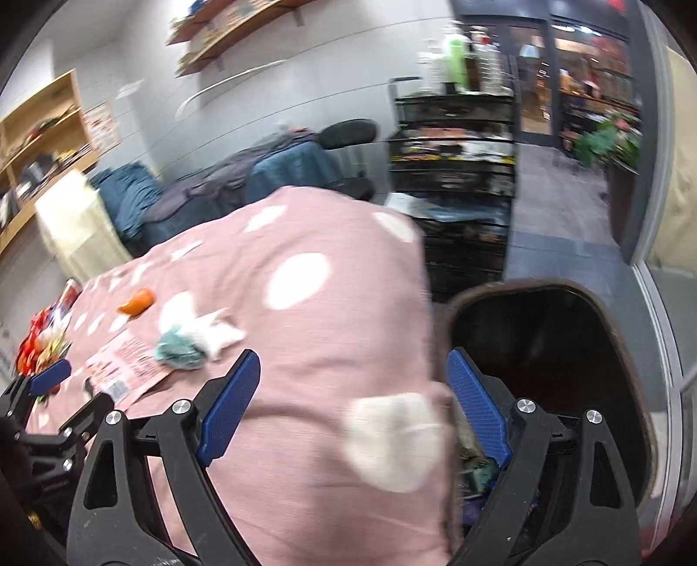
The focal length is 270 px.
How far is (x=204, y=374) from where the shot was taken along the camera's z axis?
240 millimetres

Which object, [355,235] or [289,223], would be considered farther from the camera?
[289,223]

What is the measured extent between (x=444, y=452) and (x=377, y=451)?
0.171 ft

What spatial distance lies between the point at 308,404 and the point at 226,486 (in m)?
0.076

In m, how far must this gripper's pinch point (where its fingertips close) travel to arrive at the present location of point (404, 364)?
0.087

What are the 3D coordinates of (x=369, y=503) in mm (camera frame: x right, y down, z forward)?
(8, 120, 108)

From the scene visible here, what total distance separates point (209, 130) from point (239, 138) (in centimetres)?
34.9

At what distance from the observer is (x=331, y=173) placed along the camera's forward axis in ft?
4.167

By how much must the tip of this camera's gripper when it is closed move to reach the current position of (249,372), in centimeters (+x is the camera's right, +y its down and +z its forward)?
(-4.4, 0.1, -2.9)

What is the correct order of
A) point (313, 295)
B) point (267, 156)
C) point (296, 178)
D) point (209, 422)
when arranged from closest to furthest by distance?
point (209, 422) → point (313, 295) → point (267, 156) → point (296, 178)

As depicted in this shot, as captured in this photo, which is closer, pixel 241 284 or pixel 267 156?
pixel 241 284

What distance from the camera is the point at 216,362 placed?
248mm

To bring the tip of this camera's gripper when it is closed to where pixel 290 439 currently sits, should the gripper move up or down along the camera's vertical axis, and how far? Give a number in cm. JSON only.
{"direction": "down", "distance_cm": 5.4}

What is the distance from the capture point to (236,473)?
0.383ft

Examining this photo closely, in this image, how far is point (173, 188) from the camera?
1672 mm

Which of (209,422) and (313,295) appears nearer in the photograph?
(209,422)

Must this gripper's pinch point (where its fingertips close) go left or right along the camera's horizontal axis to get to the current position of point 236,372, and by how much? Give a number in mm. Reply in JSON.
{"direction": "left", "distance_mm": 46}

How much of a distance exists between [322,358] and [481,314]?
7.76 inches

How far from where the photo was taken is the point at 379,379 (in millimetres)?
175

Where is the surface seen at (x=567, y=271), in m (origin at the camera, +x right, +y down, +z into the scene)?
(1.090, -0.052, 1.050)

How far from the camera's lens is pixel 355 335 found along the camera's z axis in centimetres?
19.4

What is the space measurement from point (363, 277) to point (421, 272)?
0.120m

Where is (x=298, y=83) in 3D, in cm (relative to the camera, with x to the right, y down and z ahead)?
(-29.8, -106.0, 112.8)

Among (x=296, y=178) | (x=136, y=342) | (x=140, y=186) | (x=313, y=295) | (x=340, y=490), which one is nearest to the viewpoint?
(x=340, y=490)

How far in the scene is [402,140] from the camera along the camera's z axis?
64.1 cm

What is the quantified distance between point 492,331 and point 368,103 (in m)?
1.213

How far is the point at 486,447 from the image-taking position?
0.067m
